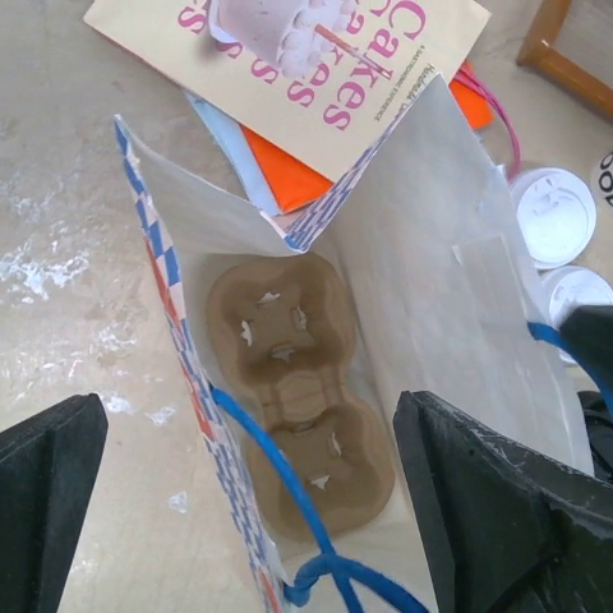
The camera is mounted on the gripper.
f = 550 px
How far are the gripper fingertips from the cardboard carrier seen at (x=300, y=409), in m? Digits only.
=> 0.279
